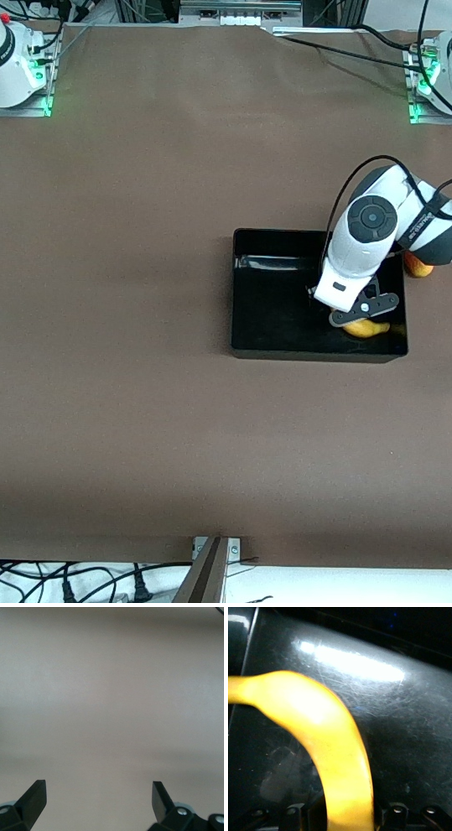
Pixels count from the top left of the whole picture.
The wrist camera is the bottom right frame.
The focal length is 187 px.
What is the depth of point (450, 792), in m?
0.151
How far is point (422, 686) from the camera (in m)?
0.140
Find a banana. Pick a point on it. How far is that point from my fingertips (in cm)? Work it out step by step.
Where the fingertips would meet: at (349, 794), depth ≈ 16.4 cm
Banana: at (331, 751), depth ≈ 11.9 cm
Ahead = object depth − fingertip depth = 11.9 − 16.4 = -4.5 cm
Right of the fingertips ≈ -0.9 cm
Down from the fingertips ≈ -4.5 cm
Distance = √(ahead² + right² + down²) = √((-4.5)² + (-0.9)² + (-4.5)²) = 6.4 cm
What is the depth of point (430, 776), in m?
0.150
